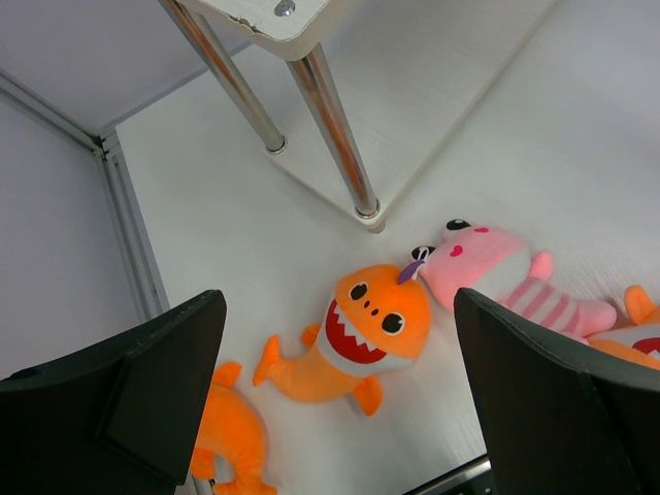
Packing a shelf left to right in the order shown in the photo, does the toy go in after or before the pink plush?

before

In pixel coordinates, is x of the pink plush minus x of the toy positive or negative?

positive

